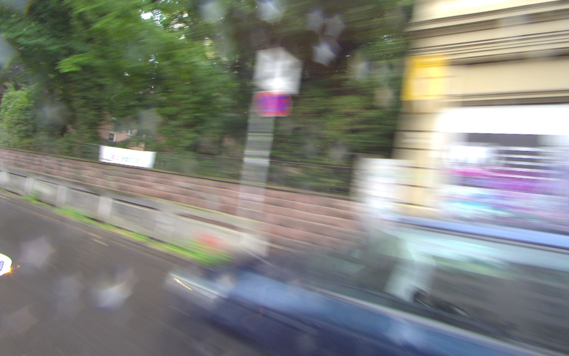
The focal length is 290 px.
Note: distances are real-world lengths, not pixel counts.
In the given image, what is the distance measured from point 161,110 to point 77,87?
4.33m

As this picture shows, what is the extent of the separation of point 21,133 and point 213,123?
46.2ft

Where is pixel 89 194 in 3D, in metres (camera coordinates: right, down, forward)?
(-4.78, 0.21, 7.12)

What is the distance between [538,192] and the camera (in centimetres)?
453

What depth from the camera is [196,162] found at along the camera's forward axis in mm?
9464

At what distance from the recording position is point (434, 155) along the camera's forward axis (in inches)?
202

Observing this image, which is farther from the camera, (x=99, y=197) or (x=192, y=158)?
(x=192, y=158)

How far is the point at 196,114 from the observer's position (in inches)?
356

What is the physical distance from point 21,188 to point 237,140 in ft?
23.7

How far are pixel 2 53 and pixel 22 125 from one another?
810cm

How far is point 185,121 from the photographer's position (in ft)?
30.4

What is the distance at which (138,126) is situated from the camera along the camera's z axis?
10481 mm

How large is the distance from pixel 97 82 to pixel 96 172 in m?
3.59

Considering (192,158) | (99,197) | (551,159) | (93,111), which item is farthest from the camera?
(93,111)

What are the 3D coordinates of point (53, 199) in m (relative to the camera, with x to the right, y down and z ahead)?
(-6.38, 0.37, 8.03)

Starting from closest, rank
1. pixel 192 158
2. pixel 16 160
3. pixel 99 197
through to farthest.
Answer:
pixel 99 197
pixel 192 158
pixel 16 160

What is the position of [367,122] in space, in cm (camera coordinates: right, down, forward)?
(176, -131, 633)

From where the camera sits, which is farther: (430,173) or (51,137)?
(51,137)

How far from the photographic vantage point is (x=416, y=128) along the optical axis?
5.30m

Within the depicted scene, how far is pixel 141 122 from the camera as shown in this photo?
12.9 m

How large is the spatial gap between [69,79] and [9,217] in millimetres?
6862

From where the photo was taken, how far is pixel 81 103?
11653 mm

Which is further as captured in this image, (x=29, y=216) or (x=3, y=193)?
(x=3, y=193)
